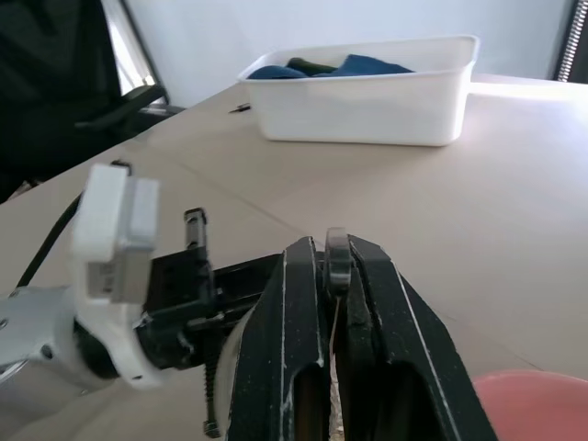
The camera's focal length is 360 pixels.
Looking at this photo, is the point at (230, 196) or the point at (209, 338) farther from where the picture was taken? the point at (230, 196)
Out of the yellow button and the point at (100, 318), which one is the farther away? I don't see a yellow button.
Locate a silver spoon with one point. (335, 261)
